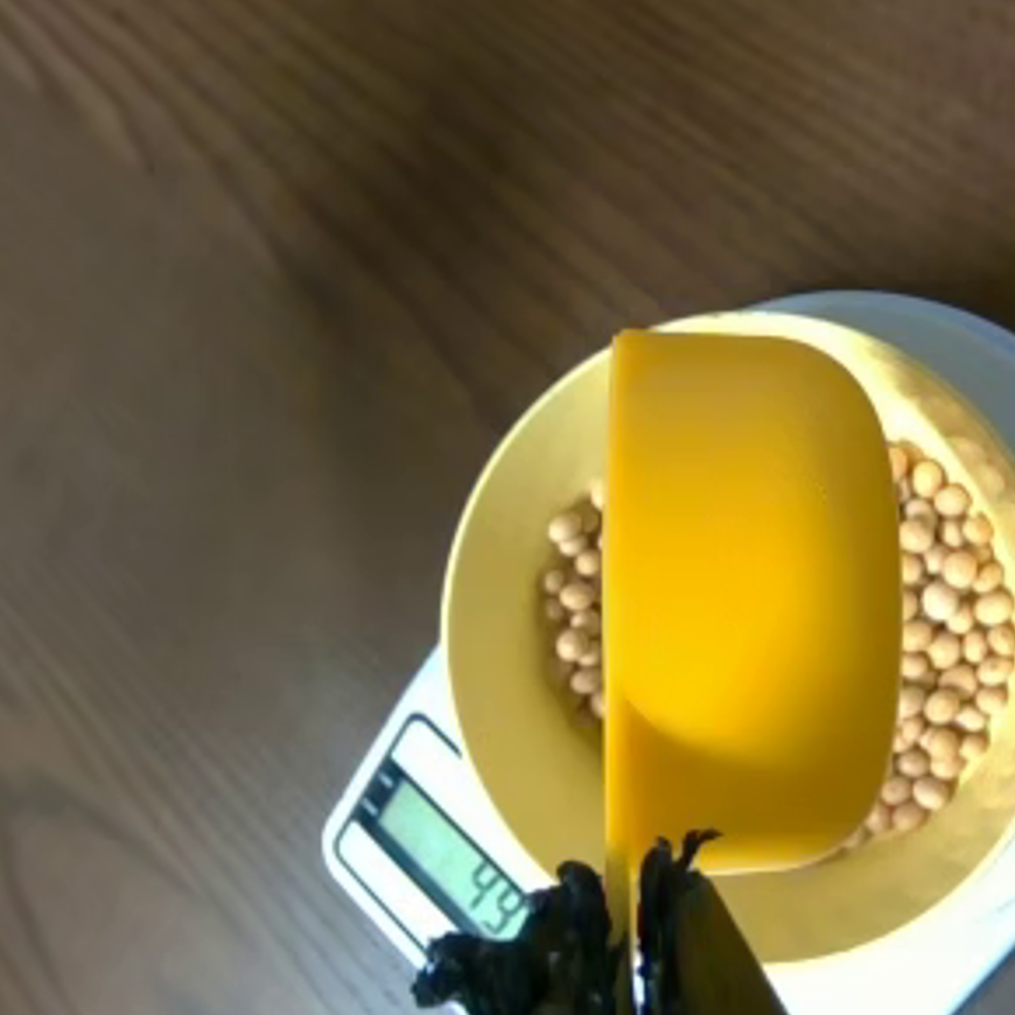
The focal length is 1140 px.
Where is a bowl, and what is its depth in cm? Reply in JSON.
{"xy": [824, 908], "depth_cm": 21.5}
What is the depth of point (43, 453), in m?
0.40
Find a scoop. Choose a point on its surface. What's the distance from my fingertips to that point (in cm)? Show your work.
Where the fingertips would meet: pixel (588, 985), depth ≈ 9.5 cm
Scoop: pixel (754, 498), depth ≈ 11.6 cm
Forward = object depth - fingertip depth = 11.6 - 9.5 = 2.1 cm
Right of the fingertips ≈ 1.7 cm
Down from the fingertips ≈ -4.2 cm
Total distance = √(forward² + right² + down²) = √(2.1² + 1.7² + (-4.2)²) = 5.0 cm
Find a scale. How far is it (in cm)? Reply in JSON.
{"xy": [428, 859], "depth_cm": 31.0}
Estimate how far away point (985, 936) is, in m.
0.24
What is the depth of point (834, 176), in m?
0.28
